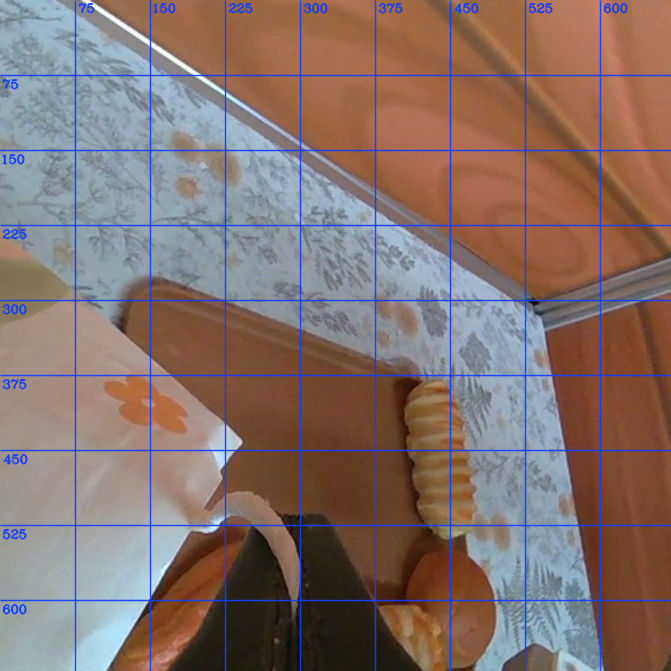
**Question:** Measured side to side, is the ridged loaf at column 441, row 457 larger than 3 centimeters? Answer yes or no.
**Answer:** yes

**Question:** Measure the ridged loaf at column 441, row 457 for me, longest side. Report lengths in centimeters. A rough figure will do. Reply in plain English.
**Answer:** Around 15 centimeters, longest side.

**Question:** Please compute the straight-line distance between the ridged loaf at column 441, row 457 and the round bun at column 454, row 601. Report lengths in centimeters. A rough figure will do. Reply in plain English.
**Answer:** ~12 centimeters

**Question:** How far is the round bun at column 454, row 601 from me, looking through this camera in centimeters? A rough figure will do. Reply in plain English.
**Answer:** It's roughly 50 centimeters from the lens.

